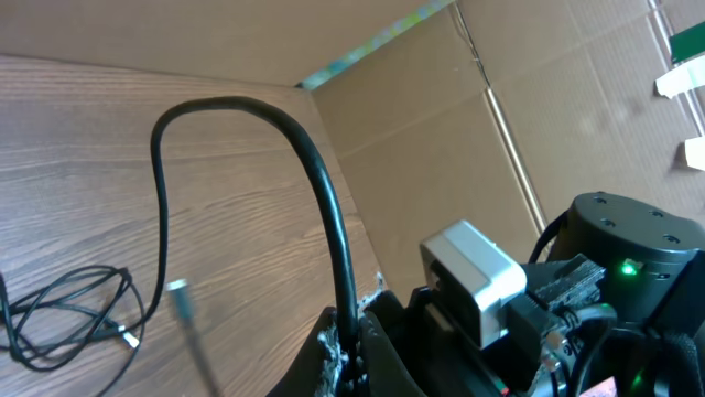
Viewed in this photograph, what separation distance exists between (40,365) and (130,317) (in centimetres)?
10.2

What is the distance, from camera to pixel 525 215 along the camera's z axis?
0.82 metres

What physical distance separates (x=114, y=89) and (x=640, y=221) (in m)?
0.69

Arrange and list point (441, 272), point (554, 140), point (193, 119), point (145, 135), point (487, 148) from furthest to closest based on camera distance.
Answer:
point (487, 148) > point (554, 140) > point (193, 119) > point (145, 135) > point (441, 272)

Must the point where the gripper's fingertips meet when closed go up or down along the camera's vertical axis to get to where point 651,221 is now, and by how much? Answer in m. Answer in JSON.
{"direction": "up", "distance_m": 0.022}

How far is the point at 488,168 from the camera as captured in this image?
0.85 meters

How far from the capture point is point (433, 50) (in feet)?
2.83

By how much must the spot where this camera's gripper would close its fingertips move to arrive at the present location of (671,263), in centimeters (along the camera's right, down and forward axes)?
(15.5, -0.3, 7.7)

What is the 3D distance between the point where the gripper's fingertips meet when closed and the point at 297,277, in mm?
690

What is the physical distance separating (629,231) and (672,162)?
27.59 inches

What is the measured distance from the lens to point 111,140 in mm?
542

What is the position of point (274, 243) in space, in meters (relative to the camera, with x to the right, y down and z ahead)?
(-0.163, 0.091, 0.742)

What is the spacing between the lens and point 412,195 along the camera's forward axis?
3.130 ft

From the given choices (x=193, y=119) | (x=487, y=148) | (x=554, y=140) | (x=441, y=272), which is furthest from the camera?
(x=487, y=148)

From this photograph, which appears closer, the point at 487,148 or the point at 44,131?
the point at 44,131

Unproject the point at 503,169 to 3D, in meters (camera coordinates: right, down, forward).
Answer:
(0.350, -0.069, 0.831)

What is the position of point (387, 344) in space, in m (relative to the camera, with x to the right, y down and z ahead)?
(0.007, 0.029, 0.071)

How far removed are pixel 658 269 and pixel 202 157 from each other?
0.67m

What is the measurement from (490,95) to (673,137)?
0.35 metres

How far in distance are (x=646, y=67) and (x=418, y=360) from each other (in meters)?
0.79

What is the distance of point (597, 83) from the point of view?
28.20 inches

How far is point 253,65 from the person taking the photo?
0.78m

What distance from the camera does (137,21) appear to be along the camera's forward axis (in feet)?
1.67

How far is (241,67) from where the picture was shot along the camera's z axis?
2.512 ft

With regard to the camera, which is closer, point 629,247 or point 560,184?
point 629,247

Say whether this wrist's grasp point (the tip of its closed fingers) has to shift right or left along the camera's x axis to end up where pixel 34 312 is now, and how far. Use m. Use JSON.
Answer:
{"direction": "left", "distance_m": 0.368}
